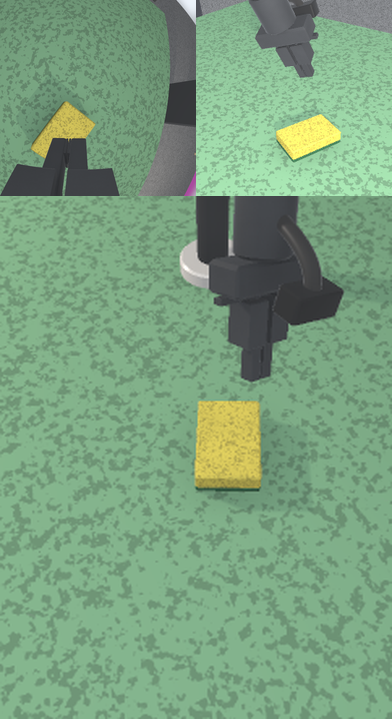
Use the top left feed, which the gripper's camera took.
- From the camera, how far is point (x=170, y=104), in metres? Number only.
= 1.227
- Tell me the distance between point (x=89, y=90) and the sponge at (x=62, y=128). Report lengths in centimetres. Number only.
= 9.0
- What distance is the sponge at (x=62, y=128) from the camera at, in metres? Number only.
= 0.183
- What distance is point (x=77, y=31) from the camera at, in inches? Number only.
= 9.0
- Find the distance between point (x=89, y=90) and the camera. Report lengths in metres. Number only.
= 0.233
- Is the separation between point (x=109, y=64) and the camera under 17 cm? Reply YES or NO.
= NO
